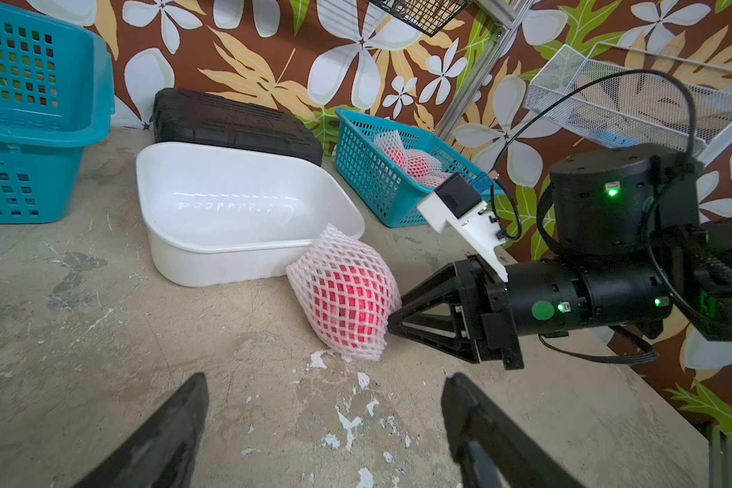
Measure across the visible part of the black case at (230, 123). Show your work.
Actual span ≈ 24.0 cm
Opposite edges: (152, 112), (313, 136)
Span in the image = √((313 - 152)² + (136 - 112)²) = 163 px
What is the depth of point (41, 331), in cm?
20.7
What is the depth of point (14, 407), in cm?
17.4
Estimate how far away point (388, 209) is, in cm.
49.5
